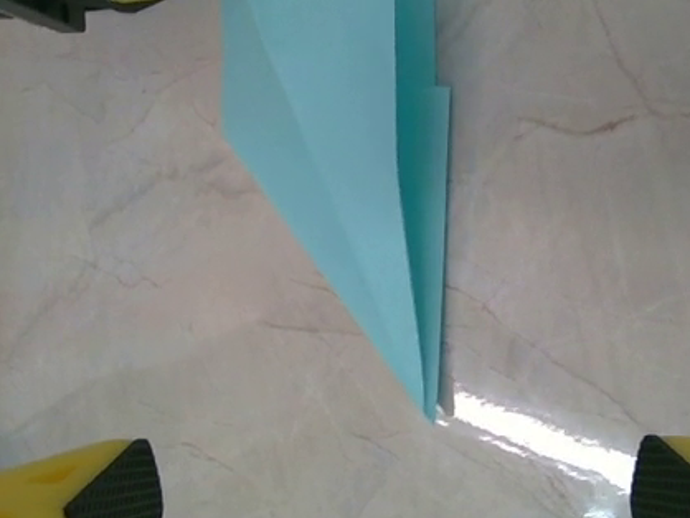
How much should the claw move across and up or down to aim at the thin creased turquoise paper plane? Reply in plain English. Aligning the claw with the thin creased turquoise paper plane in the gripper's frame takes 0.015 meters to the left and 0.024 meters up.
How far should I advance the hand so its fingertips are level with the thin creased turquoise paper plane? Reply in plain English. Measured along the approach axis, the fingertips are short of the thin creased turquoise paper plane by 0.106 meters.
